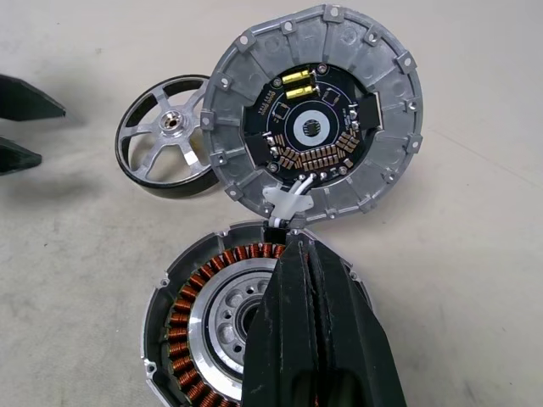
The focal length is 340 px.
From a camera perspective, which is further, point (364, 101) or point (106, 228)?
point (106, 228)

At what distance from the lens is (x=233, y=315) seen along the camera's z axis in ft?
0.411

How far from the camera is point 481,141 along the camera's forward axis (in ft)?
0.675

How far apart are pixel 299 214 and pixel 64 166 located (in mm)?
152

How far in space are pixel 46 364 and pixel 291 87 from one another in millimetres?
150

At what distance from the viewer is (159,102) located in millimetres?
194

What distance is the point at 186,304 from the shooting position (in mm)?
129

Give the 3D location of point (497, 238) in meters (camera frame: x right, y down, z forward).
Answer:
(0.119, 0.018, 0.171)

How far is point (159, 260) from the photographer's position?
6.55 inches

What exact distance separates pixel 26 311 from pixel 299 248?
13.8 centimetres

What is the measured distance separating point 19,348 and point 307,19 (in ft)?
0.576

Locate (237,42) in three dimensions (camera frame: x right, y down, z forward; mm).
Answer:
(-10, -54, 111)

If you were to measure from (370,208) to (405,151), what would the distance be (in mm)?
27

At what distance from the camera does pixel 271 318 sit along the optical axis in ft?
0.232

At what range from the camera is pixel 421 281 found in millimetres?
159

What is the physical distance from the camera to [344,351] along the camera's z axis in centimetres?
6.2

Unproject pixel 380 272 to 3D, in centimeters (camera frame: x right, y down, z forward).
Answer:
(5.5, 3.4, 16.2)

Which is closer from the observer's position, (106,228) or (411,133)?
(411,133)

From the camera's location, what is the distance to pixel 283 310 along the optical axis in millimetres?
69

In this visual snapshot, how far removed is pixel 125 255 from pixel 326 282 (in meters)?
0.125
